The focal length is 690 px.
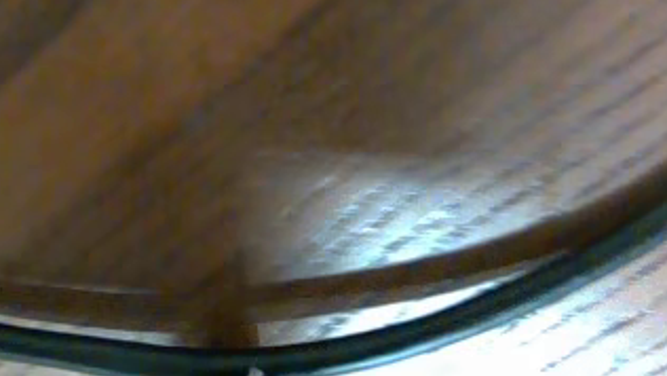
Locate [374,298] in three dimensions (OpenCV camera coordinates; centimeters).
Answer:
(0.5, 1.4, 9.1)

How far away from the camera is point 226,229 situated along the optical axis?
0.085 metres

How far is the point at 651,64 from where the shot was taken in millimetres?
83

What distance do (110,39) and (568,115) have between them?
5.3cm

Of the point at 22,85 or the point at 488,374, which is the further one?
the point at 488,374

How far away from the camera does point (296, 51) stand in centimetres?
7.7

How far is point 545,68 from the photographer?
0.082 metres

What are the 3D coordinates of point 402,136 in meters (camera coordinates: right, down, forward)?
(0.008, -0.006, 0.083)

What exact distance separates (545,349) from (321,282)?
3.0cm

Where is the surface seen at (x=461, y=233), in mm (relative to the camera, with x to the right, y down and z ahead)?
(15, 6, 88)

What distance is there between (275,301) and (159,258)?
0.016 meters

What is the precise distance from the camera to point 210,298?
8.9 cm

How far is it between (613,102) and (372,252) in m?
0.032

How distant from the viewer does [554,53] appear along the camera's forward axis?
0.081m

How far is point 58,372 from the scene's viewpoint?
91 mm

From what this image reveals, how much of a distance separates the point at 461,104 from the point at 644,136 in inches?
0.87

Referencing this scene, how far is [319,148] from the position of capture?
0.270ft

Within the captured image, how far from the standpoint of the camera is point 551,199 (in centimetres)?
8.8

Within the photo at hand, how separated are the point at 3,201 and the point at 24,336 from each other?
0.066 feet
